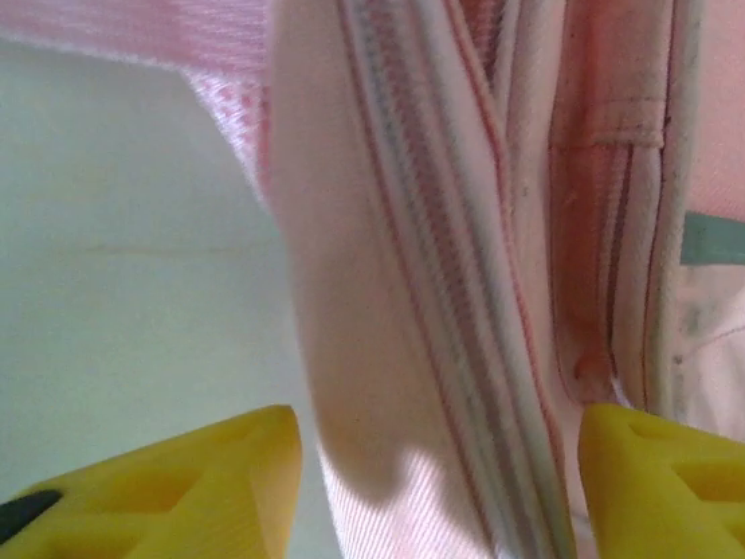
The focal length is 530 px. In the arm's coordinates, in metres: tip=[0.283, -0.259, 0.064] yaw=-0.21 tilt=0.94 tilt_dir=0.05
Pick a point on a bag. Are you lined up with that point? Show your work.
Bag: pixel (642, 195)
Where the gripper would land if lowered straight down: (439, 432)
Offset right in the image: about 0.043 m
Offset up in the image: about 0.039 m
Image right, in the arm's axes = (cos(yaw), sin(yaw)) = (cos(-0.21), sin(-0.21)) = (0.978, -0.208)
Image up, in the arm's axes = (-sin(yaw), cos(yaw)) = (0.208, 0.978)
Move = offset right * image right + offset up * image up = 0.043 * (0.978, -0.208) + 0.039 * (0.208, 0.978) = (0.050, 0.029) m
Goal = tip + move = (0.283, -0.259) + (0.050, 0.029) = (0.333, -0.230) m
Distance to move = sqrt(0.050^2 + 0.029^2) = 0.058 m
Lined up (within 0.02 m)? 0.058 >= 0.02, so no
